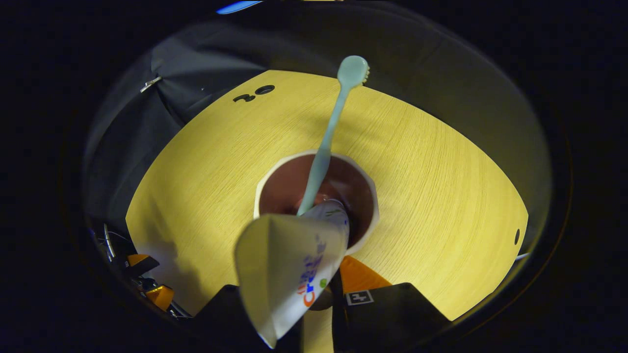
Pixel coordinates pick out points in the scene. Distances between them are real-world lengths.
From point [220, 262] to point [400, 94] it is 48 centimeters.
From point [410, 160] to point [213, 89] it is 70 centimeters.
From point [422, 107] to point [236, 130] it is 40 centimeters.
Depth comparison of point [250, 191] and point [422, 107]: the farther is point [422, 107].
